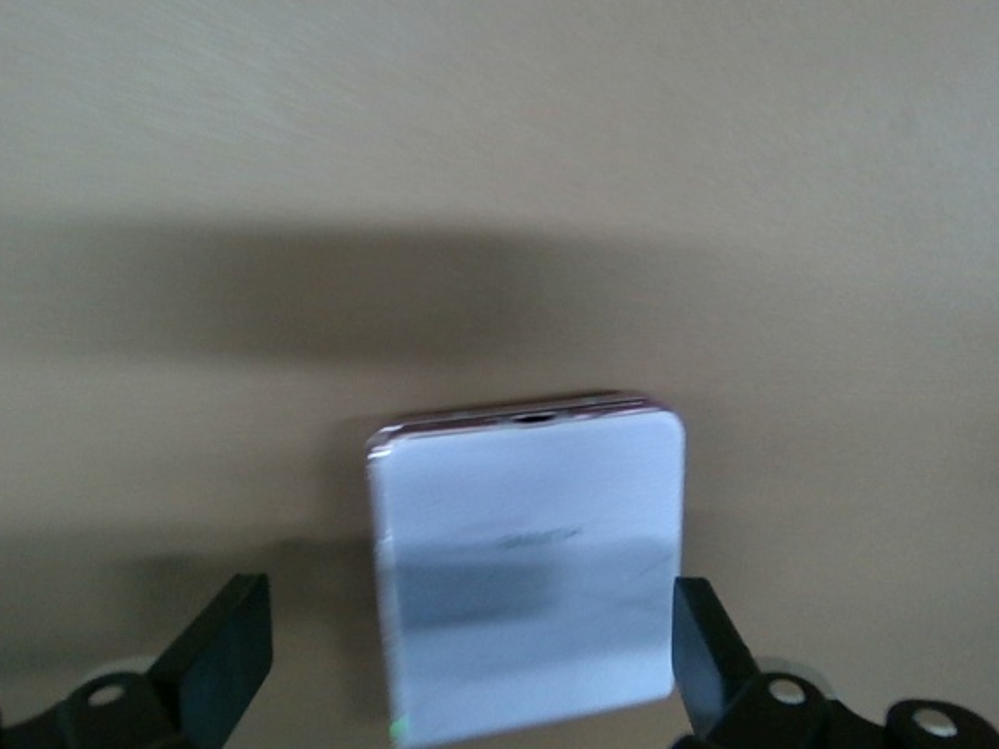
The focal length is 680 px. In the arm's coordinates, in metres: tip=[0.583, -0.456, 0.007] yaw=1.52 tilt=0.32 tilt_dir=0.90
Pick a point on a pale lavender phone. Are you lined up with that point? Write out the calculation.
Pale lavender phone: pixel (528, 581)
Spot straight below the gripper: (472, 592)
Gap right in the picture ~ 0.013 m
Gap up in the picture ~ 0.006 m
Picture right, in the arm's axes = (cos(yaw), sin(yaw)) = (cos(1.52), sin(1.52)) = (0.051, 0.999)
Picture up, in the arm's axes = (-sin(yaw), cos(yaw)) = (-0.999, 0.051)
Move = gap right * picture right + gap up * picture up = 0.013 * (0.051, 0.999) + 0.006 * (-0.999, 0.051) = (-0.005, 0.013) m
New position = tip + move = (0.583, -0.456) + (-0.005, 0.013) = (0.578, -0.443) m
Distance to move = sqrt((-0.005)**2 + 0.013**2) = 0.014 m
Lined up (within 0.02 m)? 0.014 < 0.02, so yes
